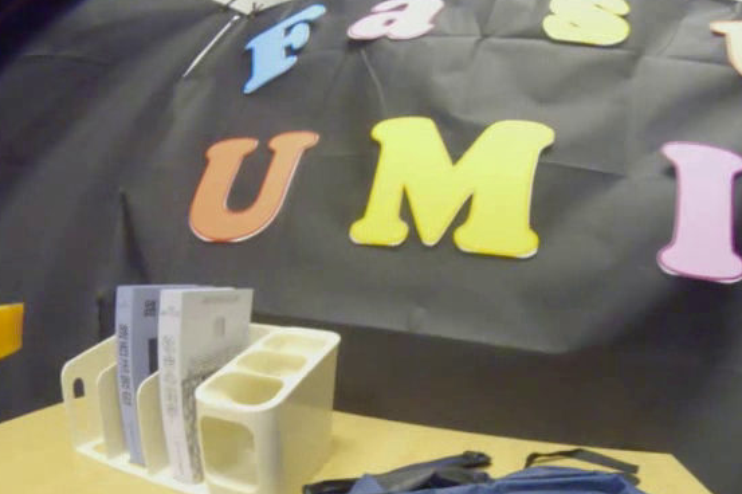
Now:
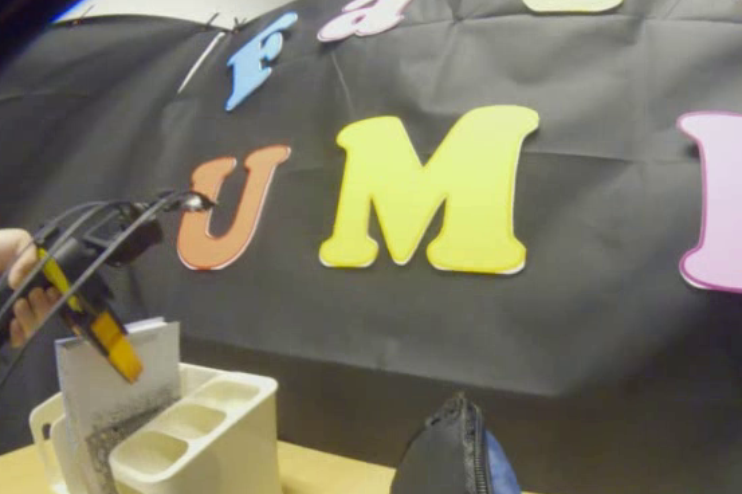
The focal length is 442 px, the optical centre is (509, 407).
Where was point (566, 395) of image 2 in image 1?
[567, 354]
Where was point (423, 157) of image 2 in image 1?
[453, 157]
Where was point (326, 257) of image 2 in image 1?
[357, 235]
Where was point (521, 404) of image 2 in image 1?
[531, 360]
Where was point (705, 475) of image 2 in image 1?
[671, 420]
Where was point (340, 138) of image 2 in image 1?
[374, 132]
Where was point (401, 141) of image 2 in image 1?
[434, 141]
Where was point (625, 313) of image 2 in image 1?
[615, 292]
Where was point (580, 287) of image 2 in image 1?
[581, 271]
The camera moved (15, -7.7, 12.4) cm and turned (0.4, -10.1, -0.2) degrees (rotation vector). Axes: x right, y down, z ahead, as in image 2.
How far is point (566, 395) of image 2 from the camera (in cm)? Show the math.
Match in image 1: (567, 354)
Lens distortion: too large to triangulate
Depth by eye ≈ 58.6 cm
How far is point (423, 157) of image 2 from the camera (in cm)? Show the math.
Match in image 1: (453, 157)
Lens distortion: too large to triangulate
Depth by eye ≈ 56.4 cm
